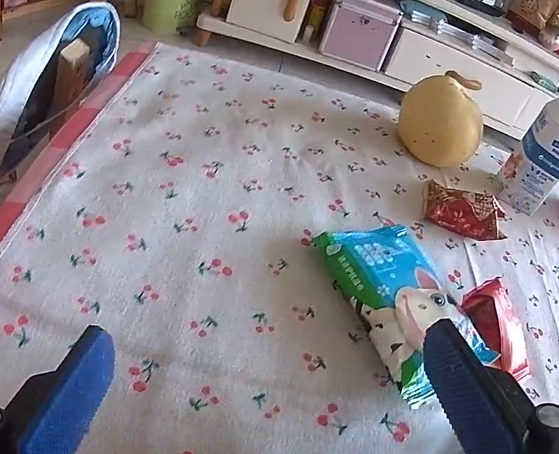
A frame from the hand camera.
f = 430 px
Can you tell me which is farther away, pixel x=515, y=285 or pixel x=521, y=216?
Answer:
Pixel x=521, y=216
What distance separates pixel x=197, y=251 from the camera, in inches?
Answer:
9.4 inches
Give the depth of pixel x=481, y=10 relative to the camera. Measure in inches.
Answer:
48.2 inches
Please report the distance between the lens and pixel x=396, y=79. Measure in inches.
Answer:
53.6 inches
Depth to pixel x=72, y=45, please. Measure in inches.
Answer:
14.7 inches
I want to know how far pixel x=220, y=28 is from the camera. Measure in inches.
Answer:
51.9 inches
